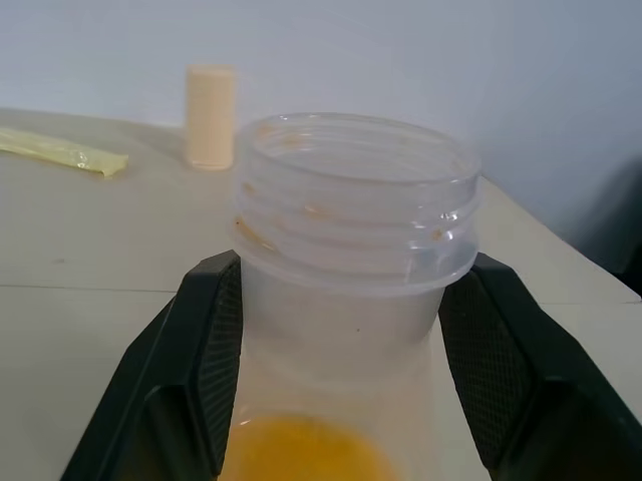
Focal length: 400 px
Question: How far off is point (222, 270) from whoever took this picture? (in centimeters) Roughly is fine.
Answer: It's about 7 centimeters away.

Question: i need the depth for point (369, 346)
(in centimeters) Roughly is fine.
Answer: I'd estimate 8 centimeters.

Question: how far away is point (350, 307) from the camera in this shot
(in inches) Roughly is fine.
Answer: The depth is 3 inches.

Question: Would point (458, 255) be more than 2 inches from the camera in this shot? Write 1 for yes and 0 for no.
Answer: 1

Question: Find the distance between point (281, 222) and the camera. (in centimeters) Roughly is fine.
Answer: Point (281, 222) sits about 8 centimeters away.

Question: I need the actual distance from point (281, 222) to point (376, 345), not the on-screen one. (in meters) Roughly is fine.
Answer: Roughly 0.03 meters.

